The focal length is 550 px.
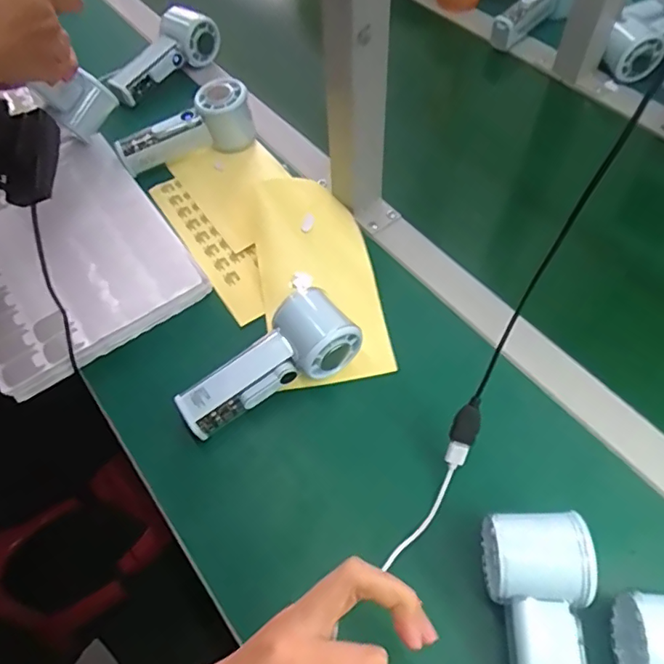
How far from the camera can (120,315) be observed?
487 mm

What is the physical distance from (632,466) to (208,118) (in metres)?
0.526

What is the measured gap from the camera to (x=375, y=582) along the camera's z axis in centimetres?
25.4

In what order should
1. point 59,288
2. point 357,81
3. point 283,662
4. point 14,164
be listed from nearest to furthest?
point 283,662
point 14,164
point 357,81
point 59,288

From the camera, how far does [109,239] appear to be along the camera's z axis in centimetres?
53.4

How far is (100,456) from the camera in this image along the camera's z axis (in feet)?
2.067

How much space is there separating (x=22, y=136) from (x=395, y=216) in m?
0.342

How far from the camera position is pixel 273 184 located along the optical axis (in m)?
0.553

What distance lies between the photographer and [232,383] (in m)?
0.432

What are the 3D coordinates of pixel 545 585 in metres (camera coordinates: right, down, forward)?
(0.129, 0.153, 0.332)

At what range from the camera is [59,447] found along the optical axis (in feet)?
1.955

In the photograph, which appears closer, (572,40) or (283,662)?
(283,662)

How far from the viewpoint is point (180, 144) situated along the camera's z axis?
61.6 centimetres

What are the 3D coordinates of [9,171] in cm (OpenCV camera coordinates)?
(-23.3, -11.6, 38.9)

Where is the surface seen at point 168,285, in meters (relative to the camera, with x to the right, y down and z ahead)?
(-0.149, -0.042, 0.495)

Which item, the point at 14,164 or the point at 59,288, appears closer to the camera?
the point at 14,164

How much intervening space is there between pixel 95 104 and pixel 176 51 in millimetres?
162

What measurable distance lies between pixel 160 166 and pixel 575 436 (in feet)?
1.653

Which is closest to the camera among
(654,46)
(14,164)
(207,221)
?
(14,164)

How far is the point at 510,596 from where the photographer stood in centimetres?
33.5

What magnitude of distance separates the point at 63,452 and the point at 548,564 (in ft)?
1.667

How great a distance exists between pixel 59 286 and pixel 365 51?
1.152 feet

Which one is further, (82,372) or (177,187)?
(177,187)
